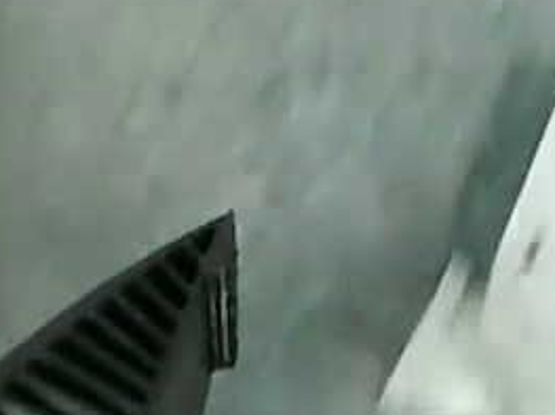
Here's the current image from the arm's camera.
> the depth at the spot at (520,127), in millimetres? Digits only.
156
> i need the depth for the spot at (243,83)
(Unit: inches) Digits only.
6.9
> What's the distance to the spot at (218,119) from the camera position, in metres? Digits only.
0.179
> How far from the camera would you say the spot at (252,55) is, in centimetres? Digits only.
17.4
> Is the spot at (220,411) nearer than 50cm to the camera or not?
yes
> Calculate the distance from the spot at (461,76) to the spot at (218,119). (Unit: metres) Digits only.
0.047
